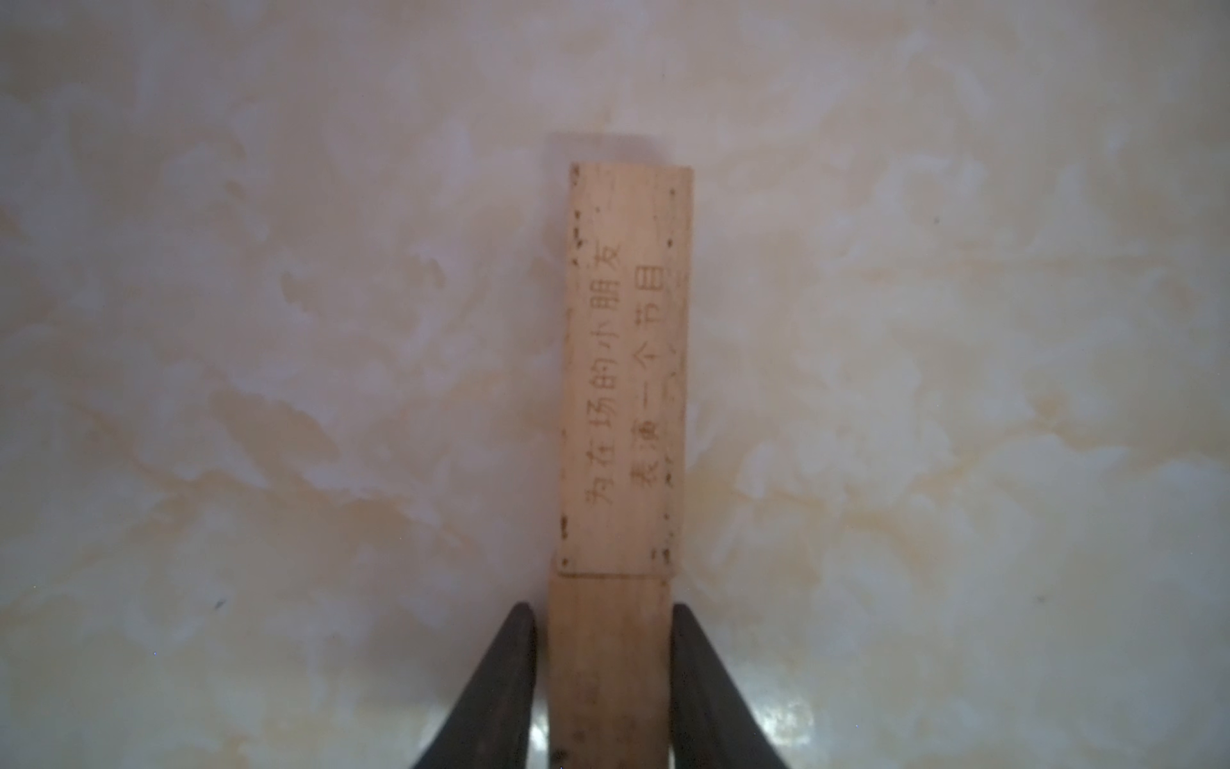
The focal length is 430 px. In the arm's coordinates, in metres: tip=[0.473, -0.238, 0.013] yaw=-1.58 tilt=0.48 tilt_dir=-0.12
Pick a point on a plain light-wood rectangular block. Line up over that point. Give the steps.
Plain light-wood rectangular block: pixel (630, 204)
Going straight down, the gripper lands at: (602, 625)
Error right in the picture ~ 0.005 m
Error up in the picture ~ 0.082 m
Picture right, in the arm's axes = (cos(yaw), sin(yaw)) = (cos(-1.58), sin(-1.58)) = (-0.009, -1.000)
Picture up, in the arm's axes = (-sin(yaw), cos(yaw)) = (1.000, -0.009)
Move = error right * picture right + error up * picture up = 0.005 * (-0.009, -1.000) + 0.082 * (1.000, -0.009) = (0.082, -0.006) m
Goal = tip + move = (0.473, -0.238) + (0.082, -0.006) = (0.555, -0.244) m
Length of the move = sqrt(0.082**2 + (-0.006)**2) = 0.082 m
Lined up already (within 0.02 m)? 0.082 >= 0.02, so no
